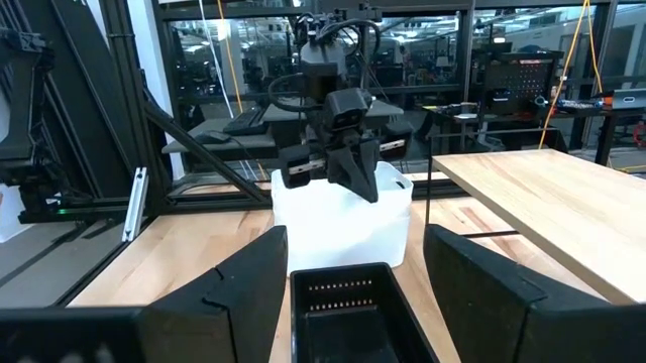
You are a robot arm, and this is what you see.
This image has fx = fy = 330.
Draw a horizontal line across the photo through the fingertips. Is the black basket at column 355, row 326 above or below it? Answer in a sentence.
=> The black basket at column 355, row 326 appears below the fingertips in the photo.
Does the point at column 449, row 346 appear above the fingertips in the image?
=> No.
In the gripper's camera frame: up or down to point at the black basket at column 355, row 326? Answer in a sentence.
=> It has to go down to point at the black basket at column 355, row 326.
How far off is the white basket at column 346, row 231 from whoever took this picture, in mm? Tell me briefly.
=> Roughly 450 millimeters from the viewpoint.
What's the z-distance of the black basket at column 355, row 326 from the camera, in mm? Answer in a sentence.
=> I'd say 363 millimeters.
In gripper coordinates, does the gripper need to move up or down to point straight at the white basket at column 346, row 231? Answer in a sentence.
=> In the gripper's frame, pointing straight at the white basket at column 346, row 231 requires the gripper to move down.
